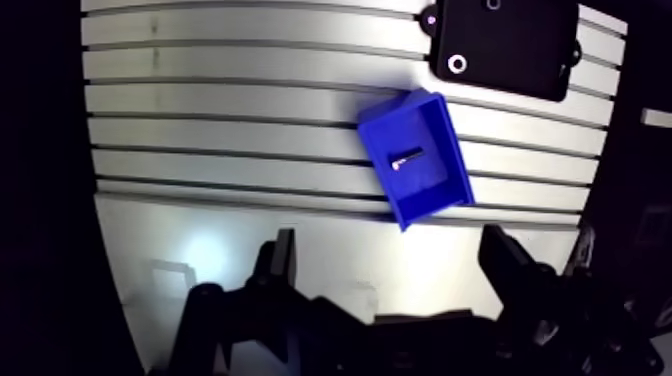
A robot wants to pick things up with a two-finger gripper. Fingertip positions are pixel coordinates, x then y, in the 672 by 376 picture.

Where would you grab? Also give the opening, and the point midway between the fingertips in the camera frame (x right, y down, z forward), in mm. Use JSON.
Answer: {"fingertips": [[433, 157], [470, 146]], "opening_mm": 51, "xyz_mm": [162, -50, 457]}

